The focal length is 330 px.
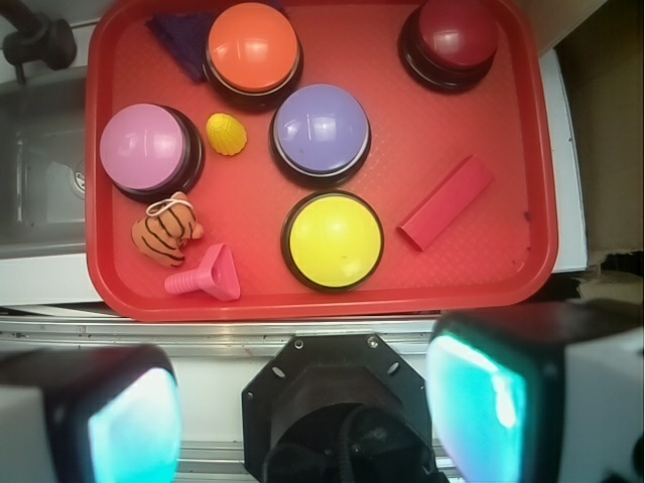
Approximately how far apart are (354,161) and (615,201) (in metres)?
0.239

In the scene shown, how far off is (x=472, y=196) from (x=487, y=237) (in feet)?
0.136

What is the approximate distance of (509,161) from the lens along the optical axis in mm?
298

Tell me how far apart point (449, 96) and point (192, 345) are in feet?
1.067

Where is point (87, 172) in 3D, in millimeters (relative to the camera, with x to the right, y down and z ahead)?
(-193, -65, 282)

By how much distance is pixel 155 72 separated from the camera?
11.75 inches

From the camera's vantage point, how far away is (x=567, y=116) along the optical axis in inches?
11.87

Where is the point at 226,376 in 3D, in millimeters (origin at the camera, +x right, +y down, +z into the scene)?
(-71, 115, 290)

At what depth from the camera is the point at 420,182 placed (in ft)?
0.972

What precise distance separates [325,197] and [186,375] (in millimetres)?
197

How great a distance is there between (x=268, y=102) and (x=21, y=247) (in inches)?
10.56

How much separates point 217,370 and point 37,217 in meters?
0.221

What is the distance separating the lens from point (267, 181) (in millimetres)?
298

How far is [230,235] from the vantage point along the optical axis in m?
0.297

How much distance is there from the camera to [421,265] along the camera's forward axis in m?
0.294

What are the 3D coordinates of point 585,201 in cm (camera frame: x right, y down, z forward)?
(26.9, -4.3, 30.1)

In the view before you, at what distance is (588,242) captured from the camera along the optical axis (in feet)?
0.983

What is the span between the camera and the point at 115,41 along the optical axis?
0.297m
